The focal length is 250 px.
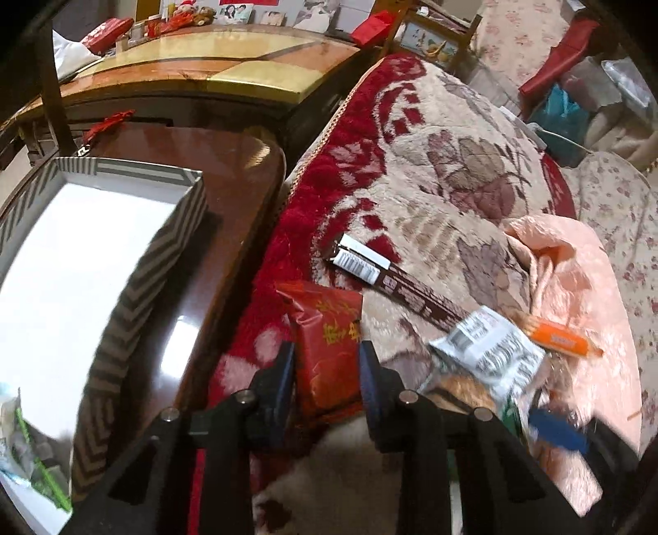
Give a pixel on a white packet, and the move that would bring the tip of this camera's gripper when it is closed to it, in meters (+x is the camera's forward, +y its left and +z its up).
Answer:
(490,350), offset (0.013, -0.114, -0.011)

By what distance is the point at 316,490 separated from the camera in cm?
11.4

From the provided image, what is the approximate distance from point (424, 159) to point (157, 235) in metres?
0.324

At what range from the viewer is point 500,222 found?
0.322 m

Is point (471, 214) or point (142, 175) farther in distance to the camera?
point (471, 214)

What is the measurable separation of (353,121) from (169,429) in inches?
14.29

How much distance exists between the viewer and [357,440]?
0.127 metres

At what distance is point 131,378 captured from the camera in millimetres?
106

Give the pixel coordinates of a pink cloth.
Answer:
(584, 288)

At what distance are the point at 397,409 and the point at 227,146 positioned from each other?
25.5 cm

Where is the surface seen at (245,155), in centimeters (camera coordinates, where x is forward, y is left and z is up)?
(20.9, 7.6, 12.2)

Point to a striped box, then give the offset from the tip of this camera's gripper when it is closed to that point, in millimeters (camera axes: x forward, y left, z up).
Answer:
(136, 272), offset (-30, 94, 41)

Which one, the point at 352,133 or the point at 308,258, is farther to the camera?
the point at 352,133

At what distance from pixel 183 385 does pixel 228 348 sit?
41 millimetres

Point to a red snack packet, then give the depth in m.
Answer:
(329,338), 0.110 m

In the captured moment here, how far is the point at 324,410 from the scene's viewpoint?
10.1 cm

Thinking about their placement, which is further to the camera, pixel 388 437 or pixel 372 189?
pixel 372 189

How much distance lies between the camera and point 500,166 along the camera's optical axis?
0.931 ft

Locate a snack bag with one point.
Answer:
(25, 453)

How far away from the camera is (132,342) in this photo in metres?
0.107

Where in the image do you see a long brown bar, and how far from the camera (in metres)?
(395, 284), 0.178 metres

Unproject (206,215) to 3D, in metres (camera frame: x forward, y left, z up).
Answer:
(0.168, 0.089, 0.051)

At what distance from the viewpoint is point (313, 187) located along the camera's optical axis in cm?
23.8
